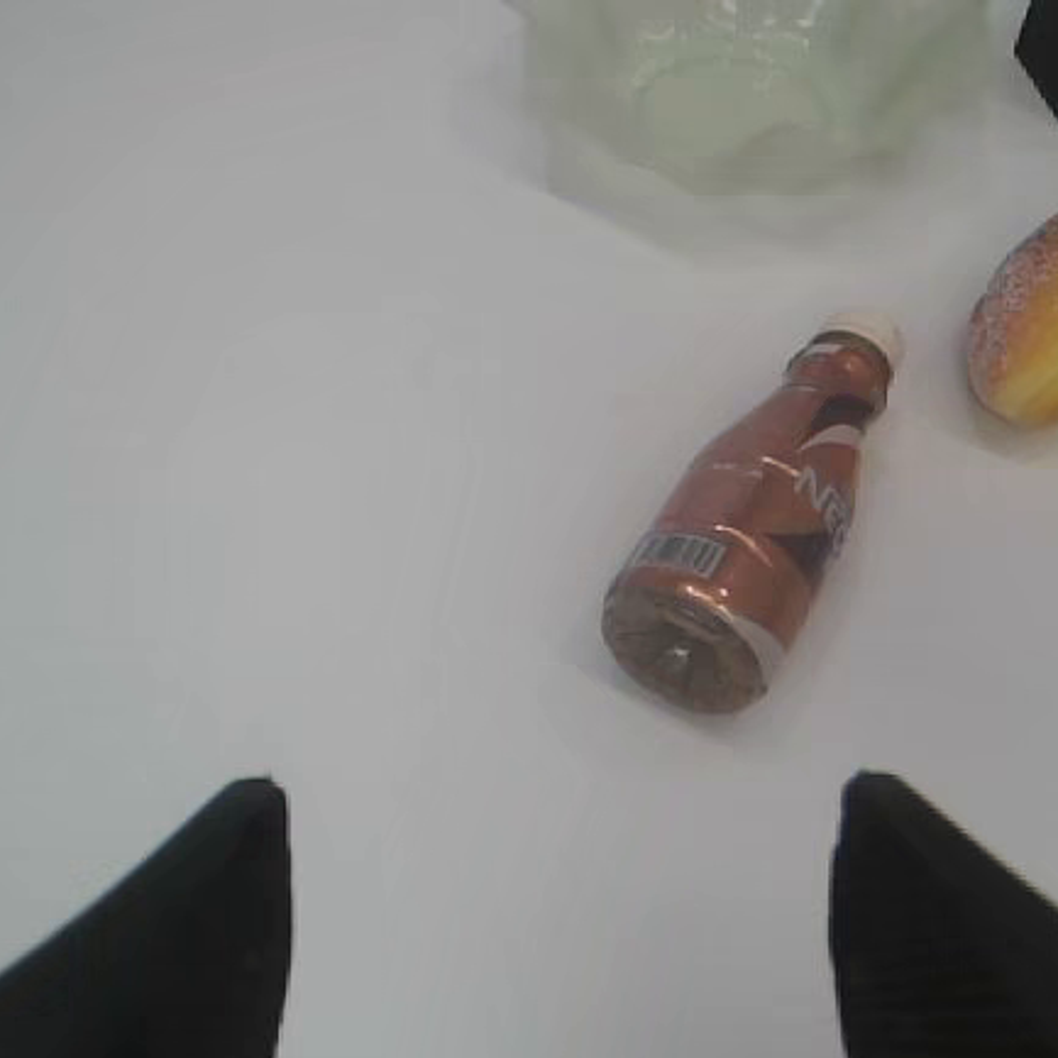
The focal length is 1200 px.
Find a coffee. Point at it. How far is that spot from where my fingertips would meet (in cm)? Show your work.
Where the fingertips would meet: at (561, 863), depth ≈ 12.0 cm
Coffee: at (746, 541), depth ≈ 36.2 cm
Ahead = object depth - fingertip depth = 36.2 - 12.0 = 24.2 cm
Right of the fingertips ≈ 6.0 cm
Down from the fingertips ≈ -3.3 cm
Distance = √(ahead² + right² + down²) = √(24.2² + 6.0² + (-3.3)²) = 25.2 cm
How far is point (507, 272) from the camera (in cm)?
52.1
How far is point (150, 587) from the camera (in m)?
0.421
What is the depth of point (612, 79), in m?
0.595
